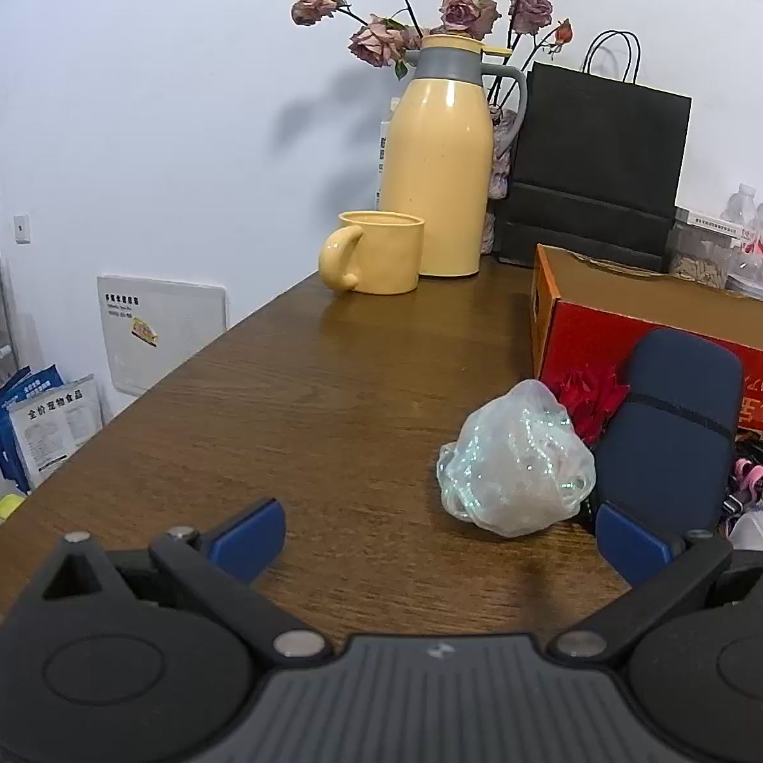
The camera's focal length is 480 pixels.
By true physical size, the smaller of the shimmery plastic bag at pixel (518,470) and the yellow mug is the shimmery plastic bag.
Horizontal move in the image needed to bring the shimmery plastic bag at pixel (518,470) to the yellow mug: left.
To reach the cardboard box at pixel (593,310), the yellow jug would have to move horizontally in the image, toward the right.
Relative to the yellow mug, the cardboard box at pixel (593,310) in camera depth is closer.
